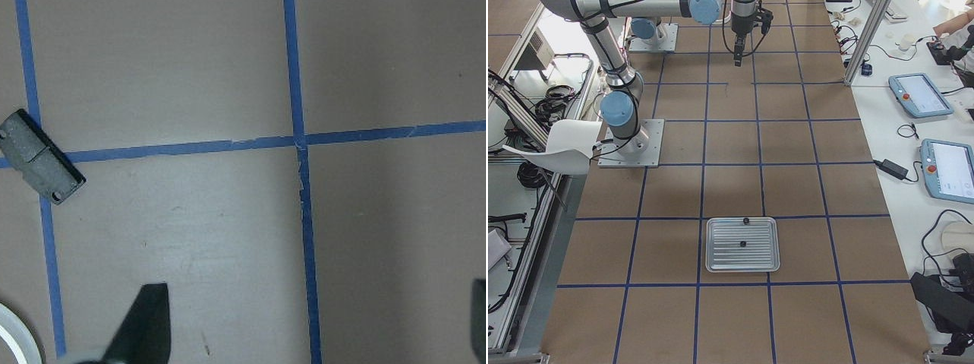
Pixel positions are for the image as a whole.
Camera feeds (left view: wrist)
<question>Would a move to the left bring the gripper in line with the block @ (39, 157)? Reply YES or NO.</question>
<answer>YES</answer>
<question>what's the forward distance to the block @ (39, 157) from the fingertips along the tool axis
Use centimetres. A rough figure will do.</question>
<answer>28 centimetres</answer>
